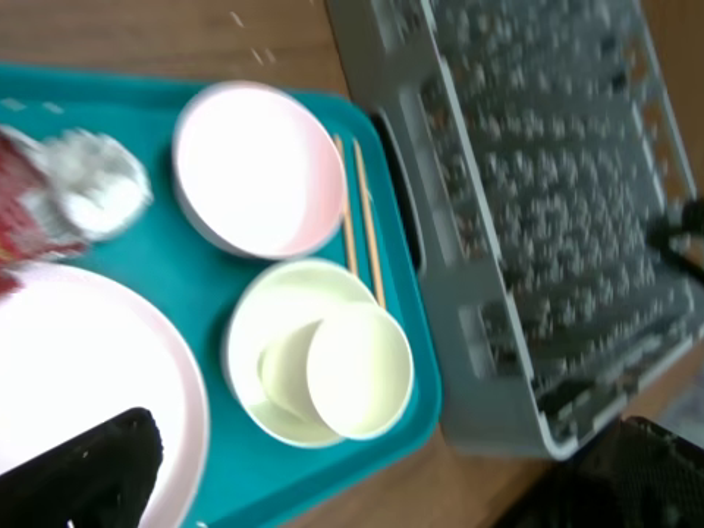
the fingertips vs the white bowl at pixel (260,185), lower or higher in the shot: Lower.
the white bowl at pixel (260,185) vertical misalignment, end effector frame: 3.2 cm down.
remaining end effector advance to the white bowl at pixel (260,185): 27.9 cm.
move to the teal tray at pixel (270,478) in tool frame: 7.9 cm left, 20.3 cm down, 15.7 cm forward.
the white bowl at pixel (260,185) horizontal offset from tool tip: 9.5 cm left.
